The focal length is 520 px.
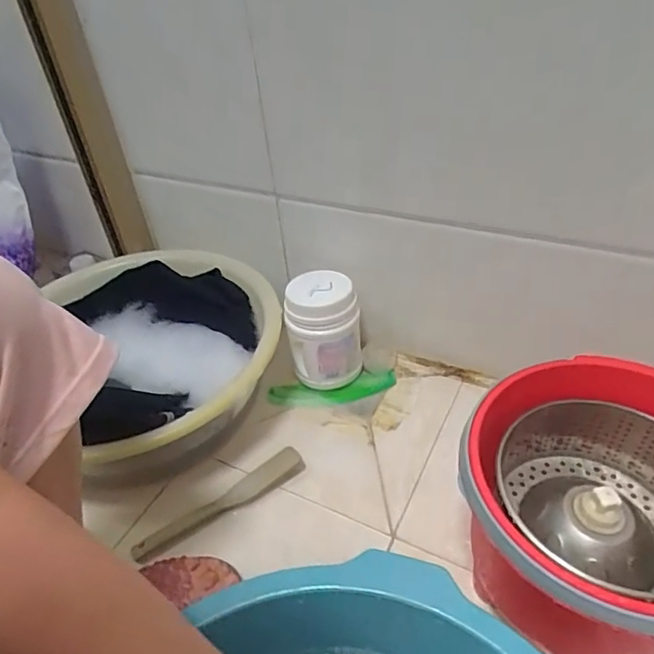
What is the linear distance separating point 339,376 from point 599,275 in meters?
0.378

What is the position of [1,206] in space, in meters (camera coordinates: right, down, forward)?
(-0.586, -0.217, 0.943)

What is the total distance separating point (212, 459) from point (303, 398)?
0.161 meters

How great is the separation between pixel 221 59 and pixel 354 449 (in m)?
0.564

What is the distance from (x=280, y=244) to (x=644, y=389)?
0.536 m

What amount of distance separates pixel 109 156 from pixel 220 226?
0.225 m

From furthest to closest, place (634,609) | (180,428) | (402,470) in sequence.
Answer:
(402,470) → (180,428) → (634,609)

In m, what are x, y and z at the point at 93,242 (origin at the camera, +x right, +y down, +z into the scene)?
(-0.463, -0.168, 1.042)

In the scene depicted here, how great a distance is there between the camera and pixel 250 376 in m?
0.701

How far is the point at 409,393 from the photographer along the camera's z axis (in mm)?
793

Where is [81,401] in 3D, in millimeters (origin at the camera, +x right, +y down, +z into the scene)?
(-172, 52, 368)

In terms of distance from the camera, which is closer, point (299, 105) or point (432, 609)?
point (432, 609)

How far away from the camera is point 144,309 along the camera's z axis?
85.6 cm

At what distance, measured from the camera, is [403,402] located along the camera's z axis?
780 mm

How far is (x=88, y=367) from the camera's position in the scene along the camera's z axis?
1.197 ft

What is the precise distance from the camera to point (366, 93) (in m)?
0.575

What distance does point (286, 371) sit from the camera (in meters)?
0.836

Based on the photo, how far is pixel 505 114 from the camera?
1.979 ft

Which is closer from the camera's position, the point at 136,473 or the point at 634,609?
the point at 634,609

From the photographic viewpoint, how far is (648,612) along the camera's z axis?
349 mm

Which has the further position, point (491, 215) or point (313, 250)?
point (313, 250)

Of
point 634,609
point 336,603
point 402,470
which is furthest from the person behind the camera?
point 402,470

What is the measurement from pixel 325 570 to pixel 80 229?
2.888 feet
